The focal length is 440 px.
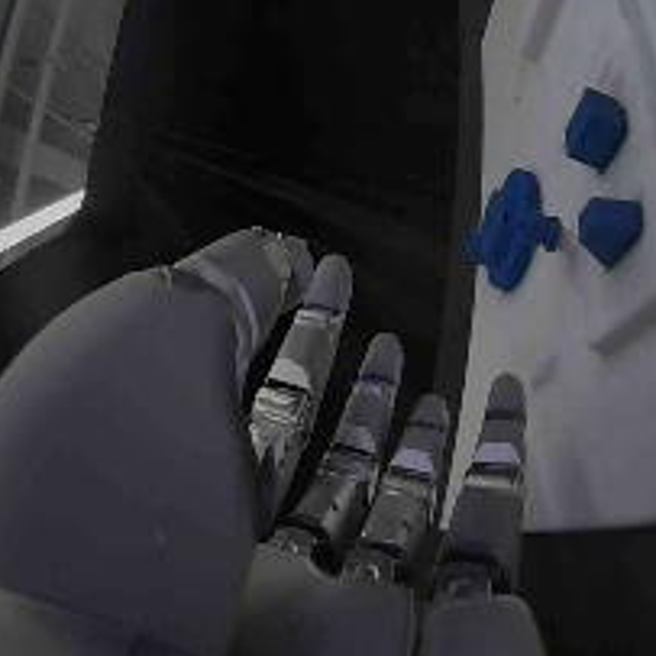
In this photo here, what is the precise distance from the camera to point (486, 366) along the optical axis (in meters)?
0.278

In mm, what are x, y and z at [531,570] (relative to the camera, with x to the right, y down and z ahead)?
(93, 83, 180)

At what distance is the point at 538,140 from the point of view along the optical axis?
0.829 ft

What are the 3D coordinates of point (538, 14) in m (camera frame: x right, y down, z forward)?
(0.139, -0.145, 0.236)

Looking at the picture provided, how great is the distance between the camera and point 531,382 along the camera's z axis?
21.7 centimetres

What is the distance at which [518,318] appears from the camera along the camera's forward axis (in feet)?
0.811

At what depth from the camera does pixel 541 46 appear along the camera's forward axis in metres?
0.251

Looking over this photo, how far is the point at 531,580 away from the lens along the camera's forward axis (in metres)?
0.177

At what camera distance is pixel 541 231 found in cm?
18.8

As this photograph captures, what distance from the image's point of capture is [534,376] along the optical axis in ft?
0.700

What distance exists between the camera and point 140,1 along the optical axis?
1.376 m
